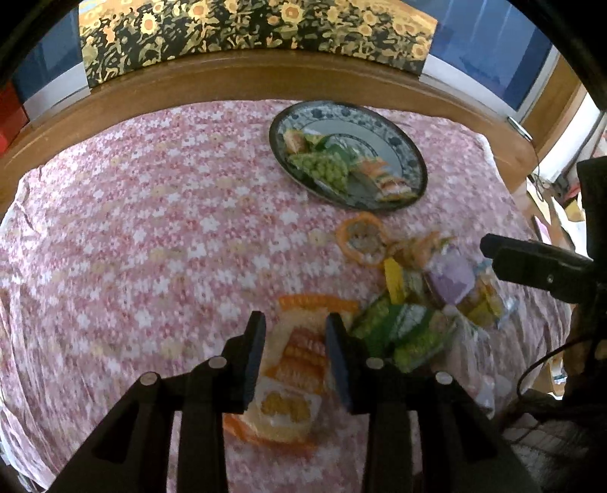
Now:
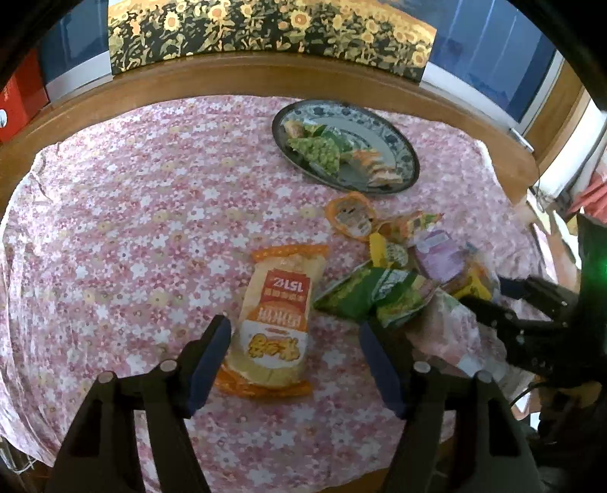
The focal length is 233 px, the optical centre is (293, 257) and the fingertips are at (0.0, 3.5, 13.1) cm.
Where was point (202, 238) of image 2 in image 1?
[206, 278]
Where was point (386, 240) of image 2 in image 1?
[402, 268]
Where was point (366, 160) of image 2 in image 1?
[373, 172]
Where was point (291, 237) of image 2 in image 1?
[302, 271]
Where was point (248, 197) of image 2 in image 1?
[251, 225]
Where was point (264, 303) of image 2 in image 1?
[285, 362]
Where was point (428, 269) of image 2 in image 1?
[442, 293]
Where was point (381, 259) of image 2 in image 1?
[397, 291]
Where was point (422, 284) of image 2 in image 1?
[439, 320]
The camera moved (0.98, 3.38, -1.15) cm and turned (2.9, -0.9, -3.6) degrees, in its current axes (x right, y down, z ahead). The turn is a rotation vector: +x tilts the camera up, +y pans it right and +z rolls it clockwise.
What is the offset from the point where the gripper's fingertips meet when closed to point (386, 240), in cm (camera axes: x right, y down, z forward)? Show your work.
Same point in image 1: (402, 268)
Lens distortion: small
Without the rotation = (402, 268) rotated by (-2.9, 0.9, 3.6) degrees = (406, 287)
Parallax in y = 287 - 240 = 47 px
Pixels from centre = 287 - 257 = 30 px
Depth = (focal length · move down - pixels from centre · move ahead) / parallax = (233 · 3.38 - 30 · (-1.15)) / 47 = (787.54 - (-34.5)) / 47 = 822.04 / 47 = 17.5 cm
Right of the camera ≈ 7.4 cm
Down from the camera ≈ -1.3 cm
From the fingertips = (right, down, depth) - fingertips = (7.4, -1.3, 17.5) - (0.0, 3.5, 13.1) = (7.4, -4.8, 4.4) cm
Would the fingertips close on that exact spot? no
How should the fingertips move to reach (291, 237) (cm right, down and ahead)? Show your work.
Same point in image 1: (302, 271)
Lens distortion: small
Without the rotation = (302, 271) rotated by (-2.9, 0.9, 3.6) degrees = (304, 284)
Parallax in y = 284 - 237 = 47 px
Pixels from centre = 284 - 257 = 27 px
Depth = (focal length · move down - pixels from centre · move ahead) / parallax = (233 · 3.38 - 27 · (-1.15)) / 47 = (787.54 - (-31.05)) / 47 = 818.59 / 47 = 17.4 cm
Right of the camera = (x - centre x) · depth / focal length = (291 - 293) · 17.4 / 233 = -0.1 cm
Down from the camera = (y - centre y) · depth / focal length = (237 - 257) · 17.4 / 233 = -1.5 cm
From the fingertips = (right, down, depth) - fingertips = (-0.1, -1.5, 17.4) - (0.0, 3.5, 13.1) = (-0.1, -5.0, 4.3) cm
Would the fingertips close on that exact spot? no
